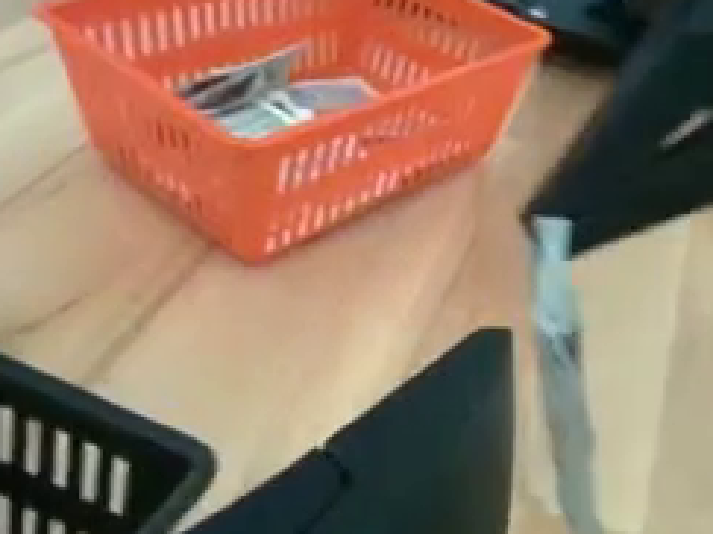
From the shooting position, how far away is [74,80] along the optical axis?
36.0 cm

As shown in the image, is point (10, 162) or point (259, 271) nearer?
point (259, 271)

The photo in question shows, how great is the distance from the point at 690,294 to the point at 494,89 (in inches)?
4.46

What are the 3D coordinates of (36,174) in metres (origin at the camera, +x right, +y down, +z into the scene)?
(-0.112, -0.034, 0.376)

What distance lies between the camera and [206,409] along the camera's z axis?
29.0 cm

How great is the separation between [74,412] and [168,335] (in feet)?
0.33

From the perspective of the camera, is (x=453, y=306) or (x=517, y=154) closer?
(x=453, y=306)

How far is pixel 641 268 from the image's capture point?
0.36 m

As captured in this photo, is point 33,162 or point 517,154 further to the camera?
point 517,154

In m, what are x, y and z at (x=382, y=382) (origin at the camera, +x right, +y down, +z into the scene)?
(0.009, 0.036, 0.302)

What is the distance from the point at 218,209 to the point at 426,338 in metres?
0.08

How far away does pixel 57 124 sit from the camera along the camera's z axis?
15.91 inches

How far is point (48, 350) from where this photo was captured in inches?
12.03

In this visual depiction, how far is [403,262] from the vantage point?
35.2 cm

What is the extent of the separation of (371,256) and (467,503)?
10.73 inches

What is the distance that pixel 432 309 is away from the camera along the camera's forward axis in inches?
13.06

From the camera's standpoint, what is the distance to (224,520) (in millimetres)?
67

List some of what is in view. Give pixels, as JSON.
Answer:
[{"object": "towelette packet", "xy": [561, 394]}]
